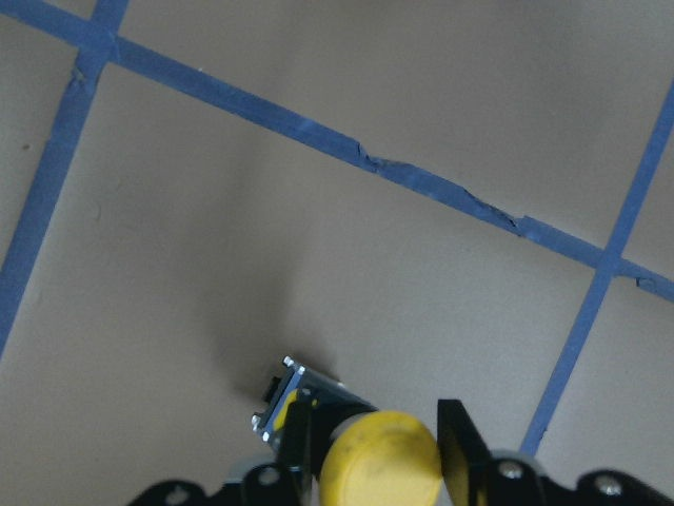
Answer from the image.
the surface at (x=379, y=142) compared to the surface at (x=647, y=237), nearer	The surface at (x=379, y=142)
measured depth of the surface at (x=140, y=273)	19.2 centimetres
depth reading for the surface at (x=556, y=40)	21.1 centimetres
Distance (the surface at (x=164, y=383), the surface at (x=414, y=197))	12.9 centimetres
